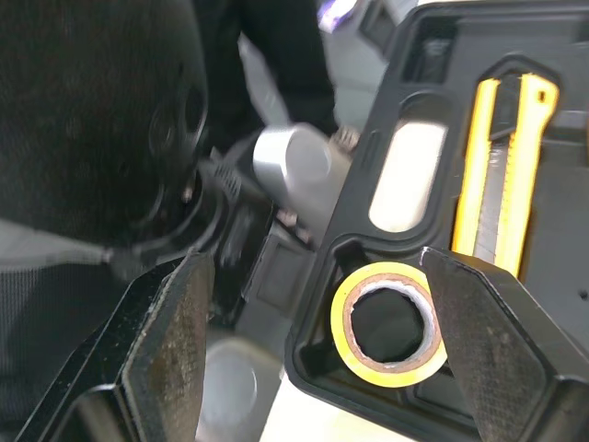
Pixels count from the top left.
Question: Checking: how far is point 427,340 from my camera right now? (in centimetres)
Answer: 14.4 cm

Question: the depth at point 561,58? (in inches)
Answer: 7.3 in

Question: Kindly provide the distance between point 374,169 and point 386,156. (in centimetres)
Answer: 1.0 cm

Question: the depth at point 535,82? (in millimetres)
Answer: 184 mm

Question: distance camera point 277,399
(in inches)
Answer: 5.9 in

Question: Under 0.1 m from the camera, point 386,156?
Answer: Nope

